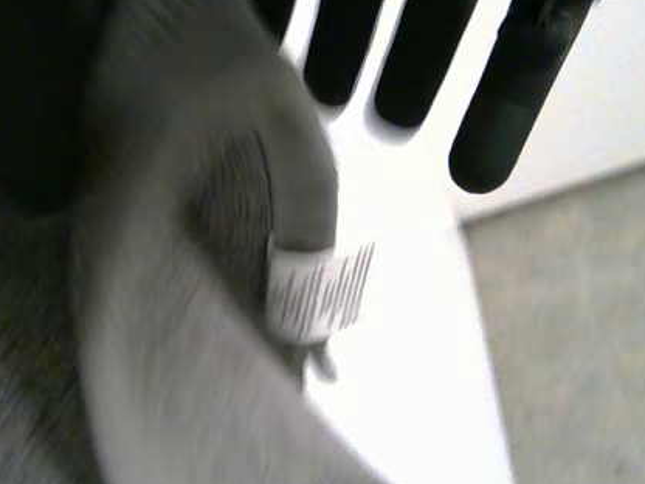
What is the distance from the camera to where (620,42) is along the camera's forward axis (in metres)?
0.671

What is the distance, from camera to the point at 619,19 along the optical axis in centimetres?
65.1

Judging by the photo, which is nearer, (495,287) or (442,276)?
(442,276)

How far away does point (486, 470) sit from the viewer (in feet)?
1.814

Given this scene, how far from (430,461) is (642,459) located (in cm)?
30.0

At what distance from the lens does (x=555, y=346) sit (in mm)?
716

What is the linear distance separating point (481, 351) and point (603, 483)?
0.169 meters

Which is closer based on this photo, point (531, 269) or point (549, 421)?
point (549, 421)

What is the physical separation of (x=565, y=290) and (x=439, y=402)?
0.333 meters

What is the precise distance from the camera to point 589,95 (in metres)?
0.719

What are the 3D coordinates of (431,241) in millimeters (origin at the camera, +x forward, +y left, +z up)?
(657, -114, 2)

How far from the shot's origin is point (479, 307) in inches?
31.11

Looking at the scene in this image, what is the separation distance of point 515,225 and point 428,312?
346 mm

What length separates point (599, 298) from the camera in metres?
0.725

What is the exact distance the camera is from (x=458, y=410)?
53.4 cm

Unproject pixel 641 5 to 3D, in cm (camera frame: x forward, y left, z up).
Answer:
(63.9, -33.0, 24.6)
